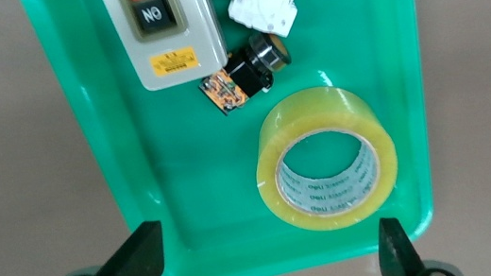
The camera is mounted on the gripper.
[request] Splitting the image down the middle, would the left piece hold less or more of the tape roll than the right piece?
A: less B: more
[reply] A
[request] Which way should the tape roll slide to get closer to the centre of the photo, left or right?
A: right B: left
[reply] B
